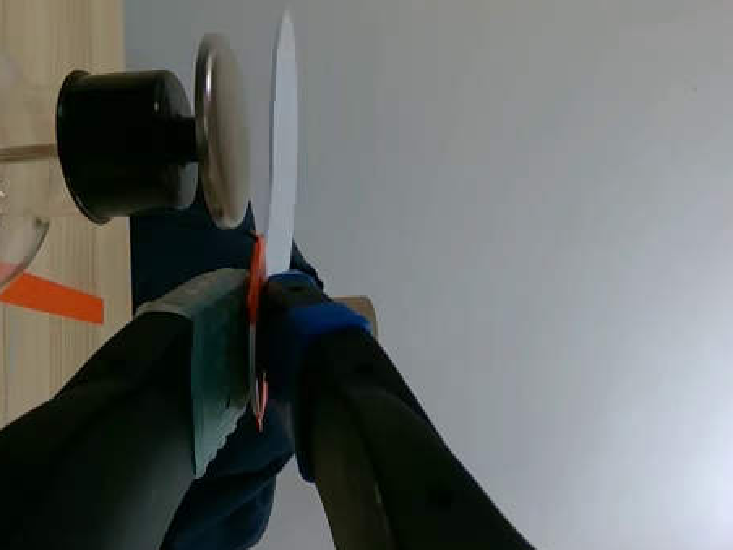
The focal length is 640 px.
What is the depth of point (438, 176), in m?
1.03
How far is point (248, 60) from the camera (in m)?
0.94
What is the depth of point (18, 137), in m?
0.16
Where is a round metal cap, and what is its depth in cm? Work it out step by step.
Location: (219, 127)
Edges: (213, 34), (231, 228)
Span in the image = √((231 - 213)² + (228 - 34)²) = 195 px
Real span ≈ 4.7 cm
Depth = focal length · real span / span in the image = 640 · 4.7 / 195 = 15.4 cm
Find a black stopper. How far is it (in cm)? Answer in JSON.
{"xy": [124, 140], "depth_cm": 15.0}
